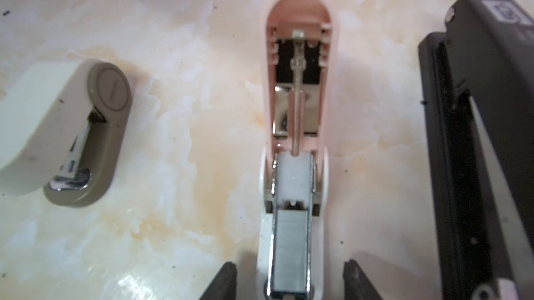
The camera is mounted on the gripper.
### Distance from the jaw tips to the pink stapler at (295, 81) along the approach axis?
0.016 meters from the fingertips.

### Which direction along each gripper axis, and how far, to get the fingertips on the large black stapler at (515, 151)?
0.075 meters right, 0.052 meters up and 0.003 meters forward, gripper frame.

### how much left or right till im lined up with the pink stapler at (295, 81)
0.004 meters right or so.

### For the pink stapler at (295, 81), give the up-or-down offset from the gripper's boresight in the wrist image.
Go 0.071 meters up.

